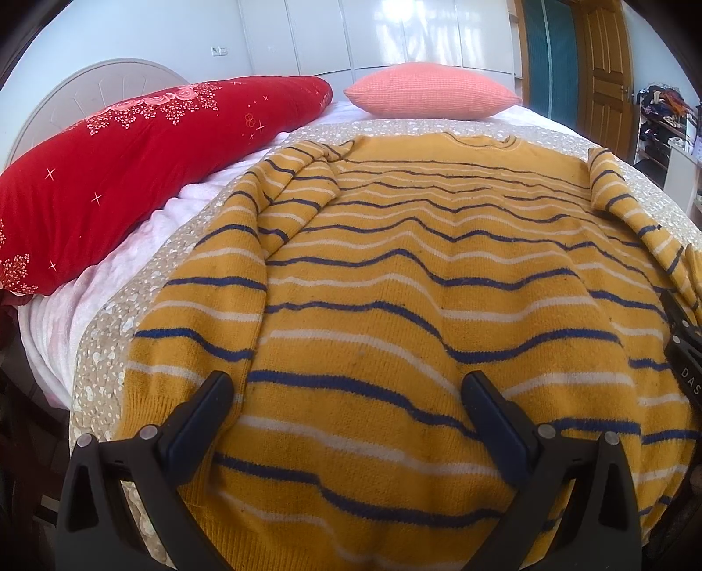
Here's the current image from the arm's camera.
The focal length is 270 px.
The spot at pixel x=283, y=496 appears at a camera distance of seven centimetres.
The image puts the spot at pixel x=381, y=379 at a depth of ten centimetres.
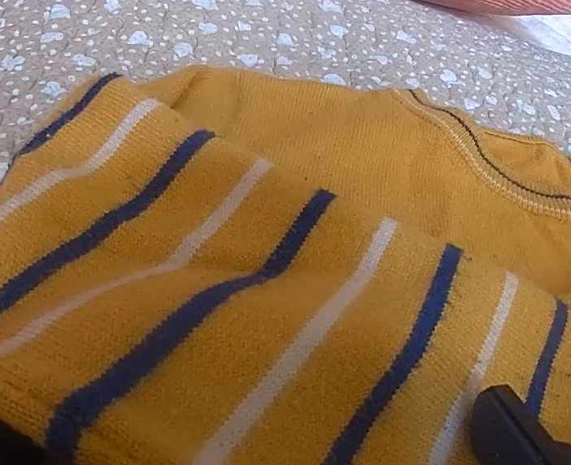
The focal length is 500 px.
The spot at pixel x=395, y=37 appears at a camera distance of thirty-four centimetres.
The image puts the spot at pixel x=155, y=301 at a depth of ten centimetres.
